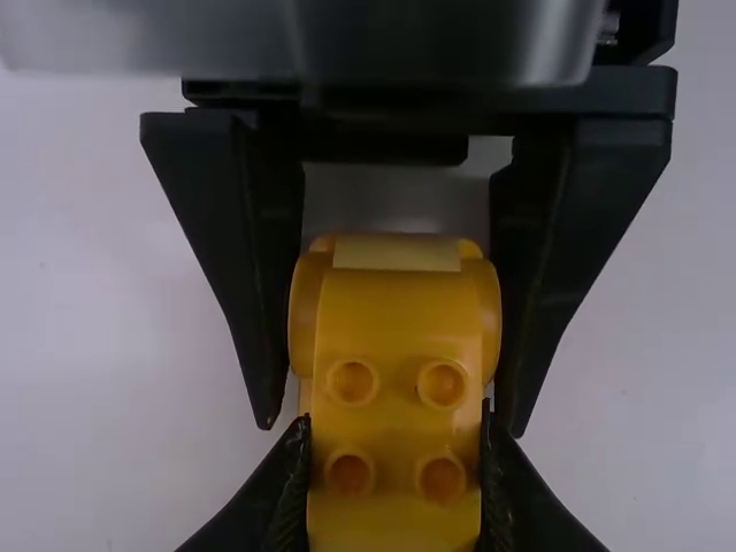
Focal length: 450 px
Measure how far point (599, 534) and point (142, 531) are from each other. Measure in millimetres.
~137 mm
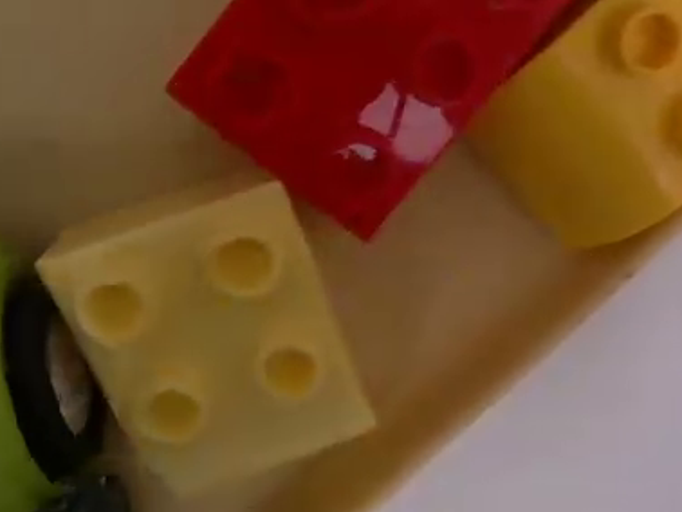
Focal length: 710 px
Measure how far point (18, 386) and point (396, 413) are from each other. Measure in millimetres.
~59 mm
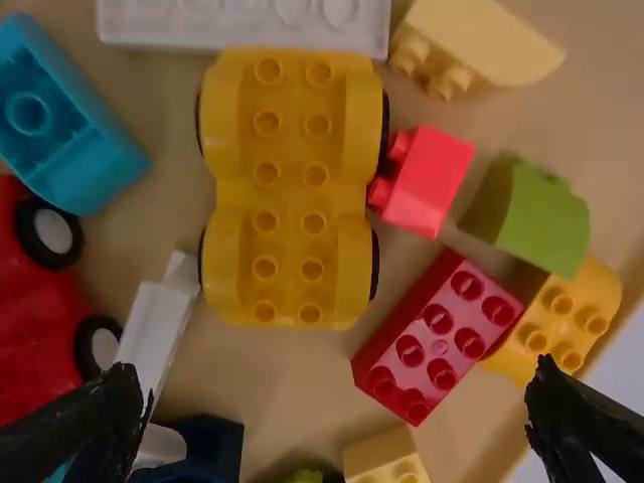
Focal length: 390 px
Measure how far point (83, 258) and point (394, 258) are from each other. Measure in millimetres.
~129 mm
